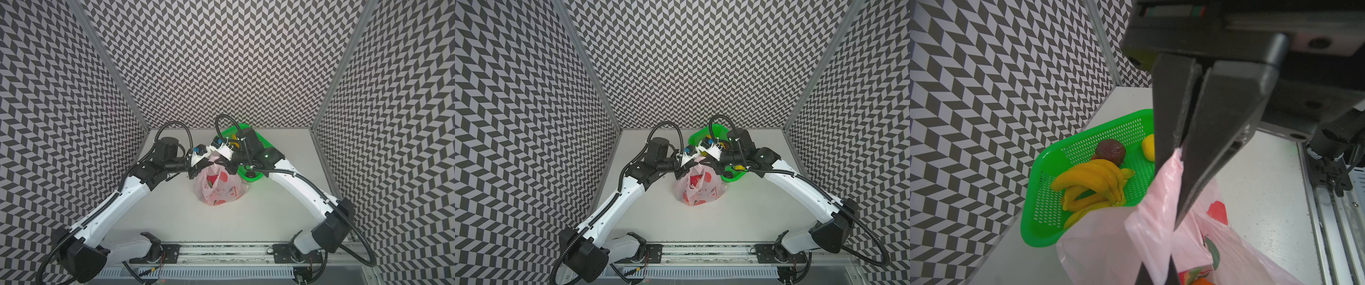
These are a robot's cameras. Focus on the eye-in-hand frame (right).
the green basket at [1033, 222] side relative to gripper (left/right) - left
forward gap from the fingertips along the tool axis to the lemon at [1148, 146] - 34.1 centimetres
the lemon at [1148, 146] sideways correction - left 1.0 centimetres
